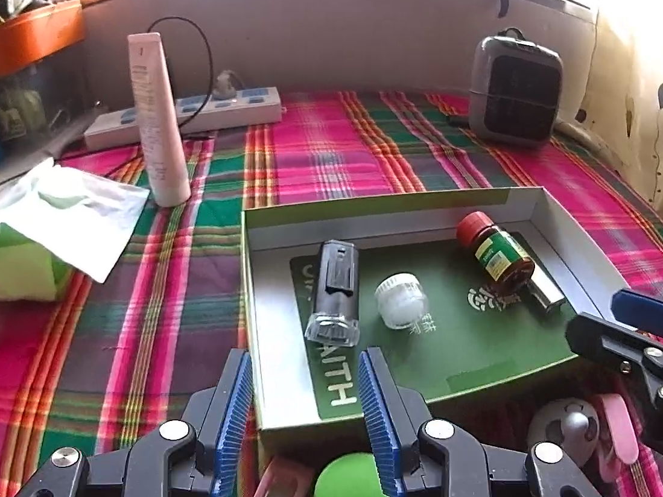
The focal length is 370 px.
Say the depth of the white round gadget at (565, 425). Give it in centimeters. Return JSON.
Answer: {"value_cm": 13.3}
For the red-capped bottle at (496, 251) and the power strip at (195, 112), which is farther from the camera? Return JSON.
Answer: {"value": "power strip"}
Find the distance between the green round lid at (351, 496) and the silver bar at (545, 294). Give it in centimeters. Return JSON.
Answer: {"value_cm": 18.0}
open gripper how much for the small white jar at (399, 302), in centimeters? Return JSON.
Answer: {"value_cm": 2.7}
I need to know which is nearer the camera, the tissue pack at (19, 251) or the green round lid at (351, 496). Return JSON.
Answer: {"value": "green round lid"}
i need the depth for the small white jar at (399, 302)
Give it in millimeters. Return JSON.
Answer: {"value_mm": 189}
